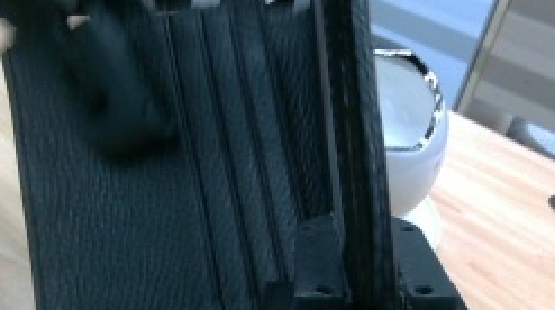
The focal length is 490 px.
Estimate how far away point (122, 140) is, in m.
0.146
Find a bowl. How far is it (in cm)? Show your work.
Pixel: (416, 124)
Edge pixels: (407, 49), (423, 199)
Size in pixels = √((423 - 407)² + (199 - 49)²) = 151 px
Physical size ≈ 8.3 cm
Distance from the camera = focal length × physical size / size in pixels = 490 × 8.3 / 151 = 26.9 cm
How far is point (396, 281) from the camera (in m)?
0.077
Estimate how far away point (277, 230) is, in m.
0.153
